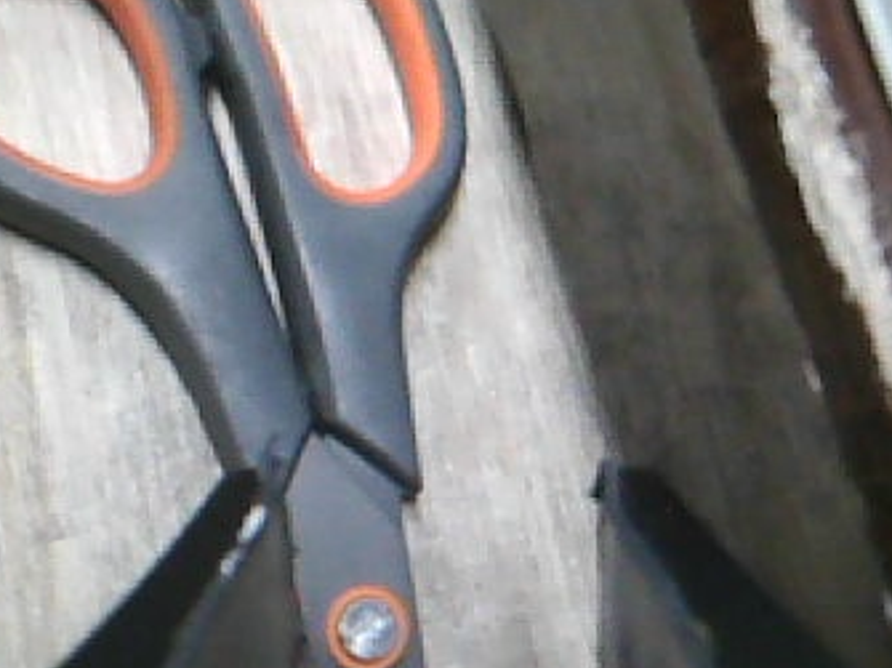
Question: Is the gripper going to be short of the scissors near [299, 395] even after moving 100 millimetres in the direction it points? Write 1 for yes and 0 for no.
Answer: 0

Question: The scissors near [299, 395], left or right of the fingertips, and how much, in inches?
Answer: left by 0.7 inches

